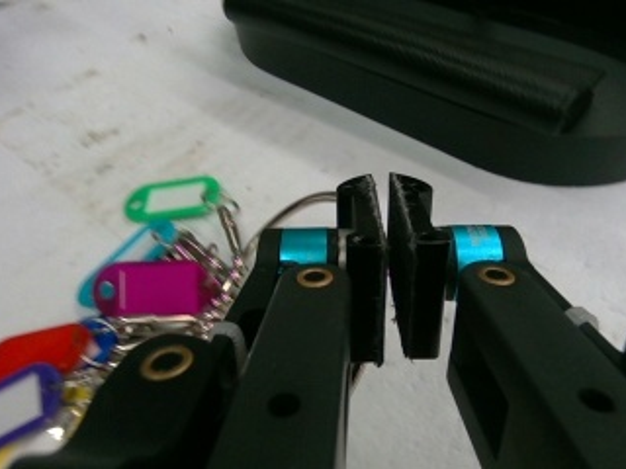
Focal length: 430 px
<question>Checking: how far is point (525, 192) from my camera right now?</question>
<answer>About 18.6cm.</answer>
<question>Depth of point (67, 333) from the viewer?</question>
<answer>About 15.7cm.</answer>
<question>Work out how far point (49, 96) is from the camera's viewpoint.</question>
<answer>About 28.5cm.</answer>
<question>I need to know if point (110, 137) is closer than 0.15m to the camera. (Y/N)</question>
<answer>N.</answer>
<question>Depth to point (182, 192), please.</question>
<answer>About 20.5cm.</answer>
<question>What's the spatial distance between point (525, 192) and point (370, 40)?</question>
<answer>About 9.9cm.</answer>
